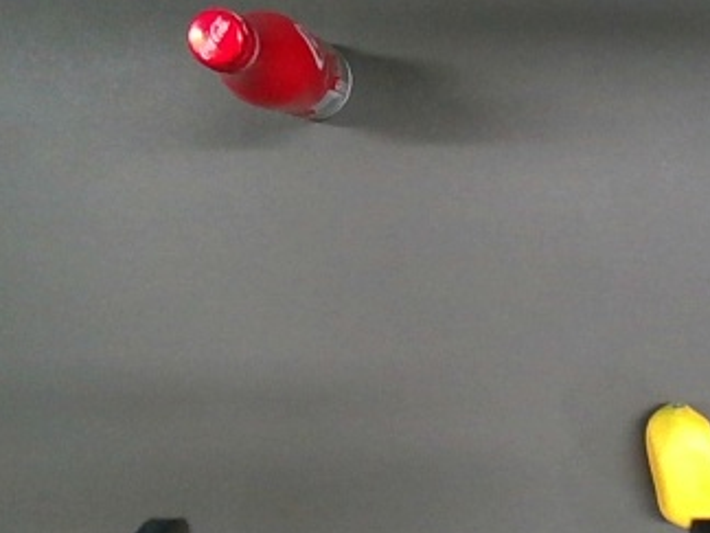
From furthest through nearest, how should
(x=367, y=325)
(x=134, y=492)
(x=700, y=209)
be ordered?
(x=134, y=492), (x=367, y=325), (x=700, y=209)

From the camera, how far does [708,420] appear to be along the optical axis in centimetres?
59.4

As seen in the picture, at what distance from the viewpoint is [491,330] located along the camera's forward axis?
0.611 m

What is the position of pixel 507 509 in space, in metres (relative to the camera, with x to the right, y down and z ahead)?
(0.110, 0.177, 0.627)

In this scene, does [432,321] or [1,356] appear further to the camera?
[1,356]

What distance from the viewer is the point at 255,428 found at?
65.0 centimetres

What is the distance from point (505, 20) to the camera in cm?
58.2

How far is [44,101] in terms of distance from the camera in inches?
25.25

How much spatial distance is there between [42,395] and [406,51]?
1.175 feet

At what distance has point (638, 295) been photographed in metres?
0.590

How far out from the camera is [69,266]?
0.653 meters

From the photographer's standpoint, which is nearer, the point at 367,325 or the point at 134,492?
the point at 367,325

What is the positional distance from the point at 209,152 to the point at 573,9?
0.270 metres

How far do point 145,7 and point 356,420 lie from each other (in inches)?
12.70

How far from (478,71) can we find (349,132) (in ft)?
0.325

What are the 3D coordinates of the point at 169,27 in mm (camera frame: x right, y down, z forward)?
(-126, -165, 622)

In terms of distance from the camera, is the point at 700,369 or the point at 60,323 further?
the point at 60,323

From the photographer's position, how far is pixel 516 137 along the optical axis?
0.590 metres

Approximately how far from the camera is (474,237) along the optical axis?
0.605 m

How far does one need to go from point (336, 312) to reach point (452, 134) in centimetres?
15.0

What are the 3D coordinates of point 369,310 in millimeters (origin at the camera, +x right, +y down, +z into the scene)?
(11, 31, 624)

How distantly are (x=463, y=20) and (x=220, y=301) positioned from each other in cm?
26.1

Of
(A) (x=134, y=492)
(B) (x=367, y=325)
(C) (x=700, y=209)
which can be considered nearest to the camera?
(C) (x=700, y=209)
